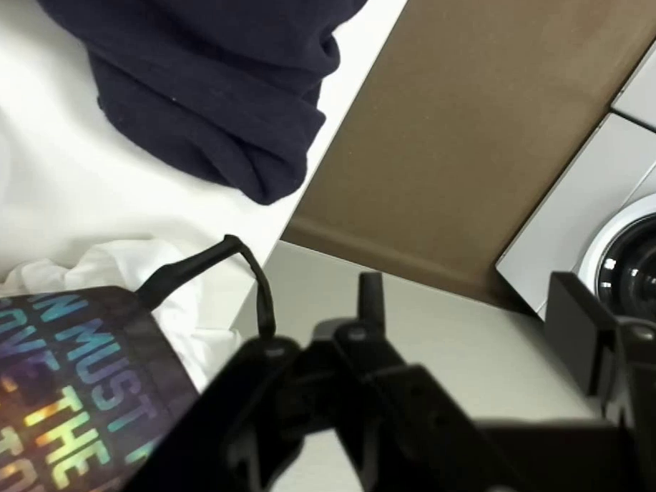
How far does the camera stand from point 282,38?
0.378m

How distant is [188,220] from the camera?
0.527 metres

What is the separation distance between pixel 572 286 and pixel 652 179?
1642 mm

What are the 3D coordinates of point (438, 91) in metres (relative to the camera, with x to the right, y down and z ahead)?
(0.325, -0.456, 1.526)

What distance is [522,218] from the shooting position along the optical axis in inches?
73.16

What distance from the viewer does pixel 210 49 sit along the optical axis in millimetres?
395

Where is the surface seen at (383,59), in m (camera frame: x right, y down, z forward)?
(0.153, -0.512, 1.435)

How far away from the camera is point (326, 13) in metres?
0.372

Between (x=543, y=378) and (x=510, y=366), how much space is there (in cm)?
11.6

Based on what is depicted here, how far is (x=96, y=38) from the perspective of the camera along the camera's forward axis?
350mm

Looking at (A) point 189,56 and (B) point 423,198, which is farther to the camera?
(B) point 423,198

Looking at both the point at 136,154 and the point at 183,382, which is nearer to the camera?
the point at 183,382

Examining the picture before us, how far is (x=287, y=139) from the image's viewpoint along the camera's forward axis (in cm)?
43.4

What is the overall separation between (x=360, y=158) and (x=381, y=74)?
0.815 ft

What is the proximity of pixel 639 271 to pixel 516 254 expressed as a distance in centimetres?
42.5

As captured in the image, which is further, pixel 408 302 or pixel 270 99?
pixel 408 302

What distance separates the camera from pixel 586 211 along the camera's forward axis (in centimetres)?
166.6
